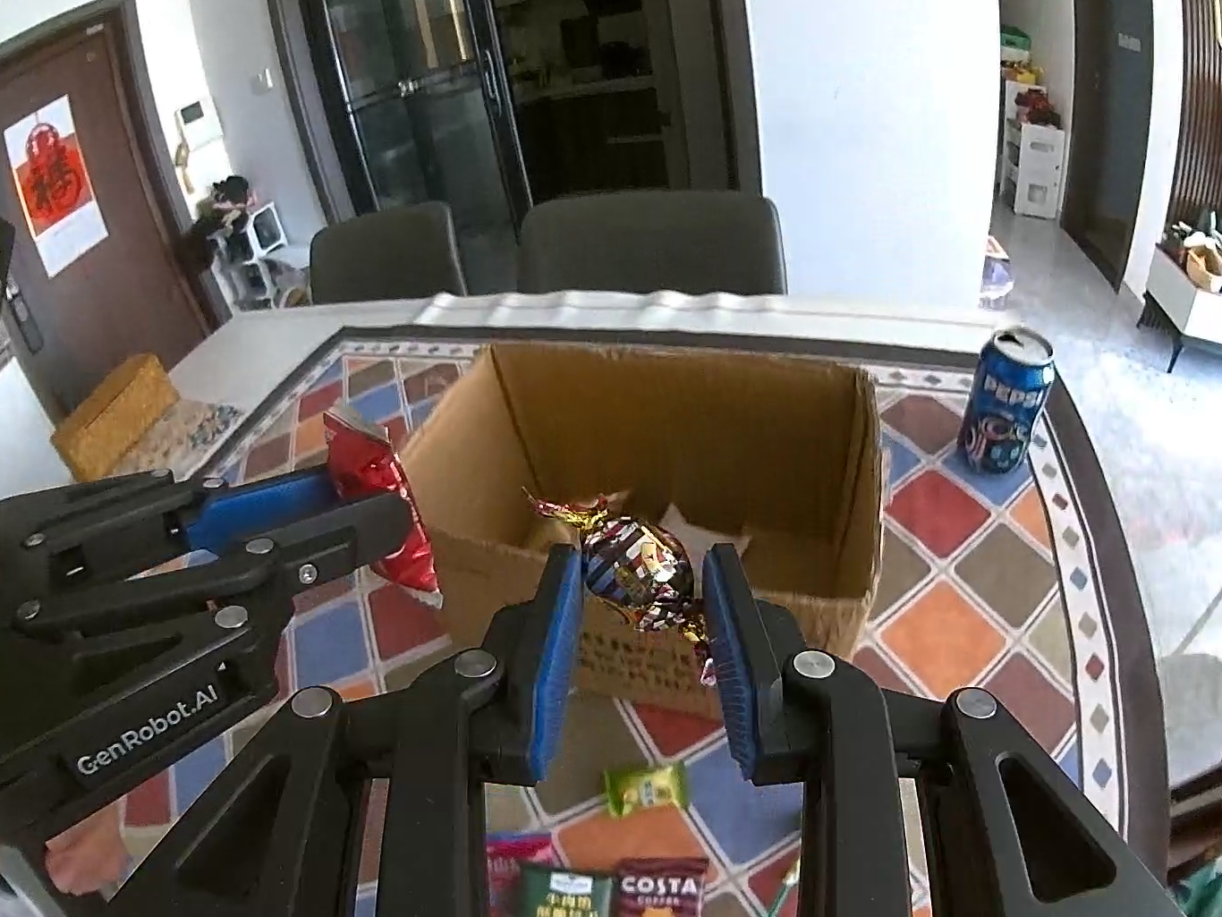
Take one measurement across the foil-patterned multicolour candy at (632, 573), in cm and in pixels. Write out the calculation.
Real size ≈ 2.0 cm
Endpoints: (608, 605), (666, 531)
Apparent size = √((666 − 608)² + (605 − 531)²) = 94 px
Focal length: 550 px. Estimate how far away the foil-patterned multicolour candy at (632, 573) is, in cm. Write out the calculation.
Distance from the camera = focal length × real size ÷ apparent size = 550 × 2.0 ÷ 94 = 11.7 cm
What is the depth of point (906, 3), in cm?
85.0
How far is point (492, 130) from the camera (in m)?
1.43
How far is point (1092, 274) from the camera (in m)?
2.01
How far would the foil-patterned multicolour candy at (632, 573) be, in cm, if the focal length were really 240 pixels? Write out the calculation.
Distance from the camera = focal length × real size ÷ apparent size = 240 × 2.0 ÷ 94 = 5.1 cm
